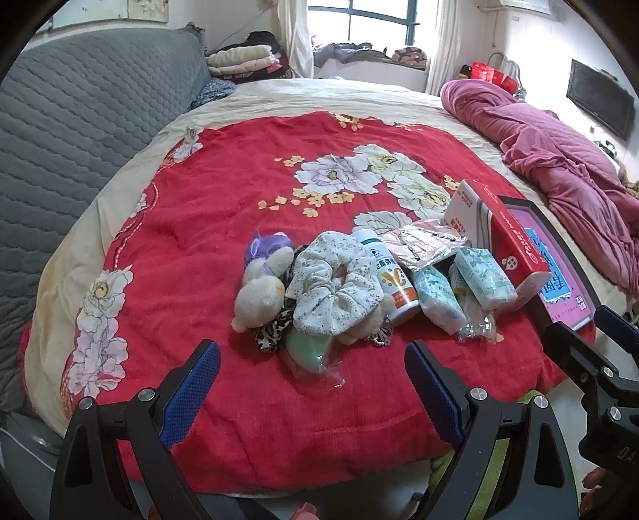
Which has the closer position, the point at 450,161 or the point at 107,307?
the point at 107,307

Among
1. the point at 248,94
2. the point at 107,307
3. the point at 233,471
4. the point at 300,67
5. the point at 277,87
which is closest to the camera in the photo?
the point at 233,471

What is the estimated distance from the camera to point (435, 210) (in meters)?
0.37

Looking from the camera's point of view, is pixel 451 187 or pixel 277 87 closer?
pixel 451 187

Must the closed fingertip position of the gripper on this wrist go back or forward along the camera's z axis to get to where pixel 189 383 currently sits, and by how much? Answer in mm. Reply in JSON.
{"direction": "back", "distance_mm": 49}

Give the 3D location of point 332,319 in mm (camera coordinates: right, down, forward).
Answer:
(13, 34, 185)

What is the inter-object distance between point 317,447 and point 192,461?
0.369 ft

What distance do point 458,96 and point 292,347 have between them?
49.19 inches

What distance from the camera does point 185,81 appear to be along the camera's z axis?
0.88 meters

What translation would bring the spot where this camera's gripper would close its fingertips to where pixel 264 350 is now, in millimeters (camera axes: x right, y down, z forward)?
(-44, 32, 76)

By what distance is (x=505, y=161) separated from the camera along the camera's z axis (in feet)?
2.02

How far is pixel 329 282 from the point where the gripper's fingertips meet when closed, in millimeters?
76

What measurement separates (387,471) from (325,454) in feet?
0.24

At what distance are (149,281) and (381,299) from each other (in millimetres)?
274

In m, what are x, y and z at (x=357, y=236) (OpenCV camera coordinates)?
(0.048, -0.042, 0.273)

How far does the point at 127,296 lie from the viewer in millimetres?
243

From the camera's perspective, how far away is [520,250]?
0.691ft

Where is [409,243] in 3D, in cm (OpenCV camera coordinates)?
(11.4, -3.7, 28.2)

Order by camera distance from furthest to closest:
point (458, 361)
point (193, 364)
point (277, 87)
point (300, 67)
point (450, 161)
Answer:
point (300, 67) > point (277, 87) > point (450, 161) > point (458, 361) > point (193, 364)

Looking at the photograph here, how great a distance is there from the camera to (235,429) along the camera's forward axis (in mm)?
172

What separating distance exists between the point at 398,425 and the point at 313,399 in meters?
0.08

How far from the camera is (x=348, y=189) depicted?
16.01 inches

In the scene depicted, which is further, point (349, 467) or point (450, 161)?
point (450, 161)

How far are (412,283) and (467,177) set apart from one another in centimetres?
42.8

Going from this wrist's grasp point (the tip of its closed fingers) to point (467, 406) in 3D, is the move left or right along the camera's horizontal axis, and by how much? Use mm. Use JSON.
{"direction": "right", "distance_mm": 51}

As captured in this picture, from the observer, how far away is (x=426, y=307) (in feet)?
0.70

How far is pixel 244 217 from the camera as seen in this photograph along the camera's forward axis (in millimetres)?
344
